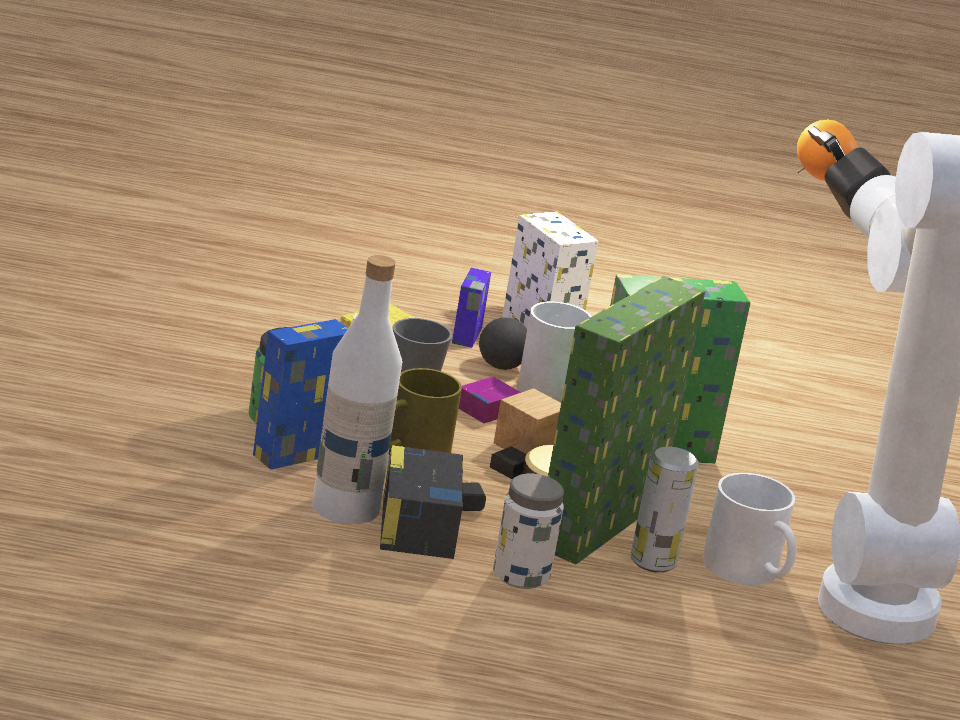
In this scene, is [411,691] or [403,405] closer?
[411,691]

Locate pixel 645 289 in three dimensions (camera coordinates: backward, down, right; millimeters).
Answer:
(-2638, -78, 184)

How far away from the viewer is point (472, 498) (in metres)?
2.679

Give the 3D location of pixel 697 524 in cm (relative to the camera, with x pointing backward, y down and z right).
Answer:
(-274.1, 19.0, 25.1)

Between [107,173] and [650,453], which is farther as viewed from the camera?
[107,173]

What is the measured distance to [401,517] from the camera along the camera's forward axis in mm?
2561

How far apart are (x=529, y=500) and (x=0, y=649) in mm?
570

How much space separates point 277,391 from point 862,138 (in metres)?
1.734

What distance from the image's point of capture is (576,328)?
2521 mm

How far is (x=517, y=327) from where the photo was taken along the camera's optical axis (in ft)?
9.870

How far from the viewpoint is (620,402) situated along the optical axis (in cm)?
255.9

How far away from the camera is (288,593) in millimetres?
2469

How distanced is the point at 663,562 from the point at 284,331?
495 millimetres

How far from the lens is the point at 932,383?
8.154ft

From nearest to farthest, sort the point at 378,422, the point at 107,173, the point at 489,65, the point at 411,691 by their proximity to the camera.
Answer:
1. the point at 411,691
2. the point at 378,422
3. the point at 107,173
4. the point at 489,65

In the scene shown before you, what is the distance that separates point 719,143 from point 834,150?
1.195 meters

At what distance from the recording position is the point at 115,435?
272.2 cm
